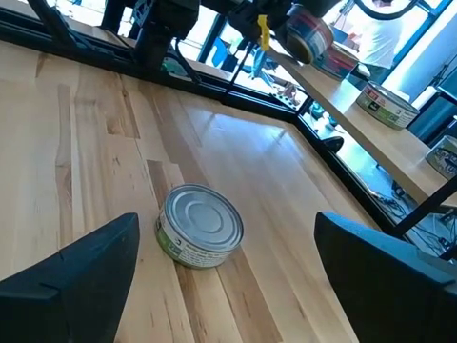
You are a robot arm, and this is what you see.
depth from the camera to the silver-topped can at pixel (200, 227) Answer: about 29.1 centimeters
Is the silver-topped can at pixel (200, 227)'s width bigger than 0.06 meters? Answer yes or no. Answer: yes
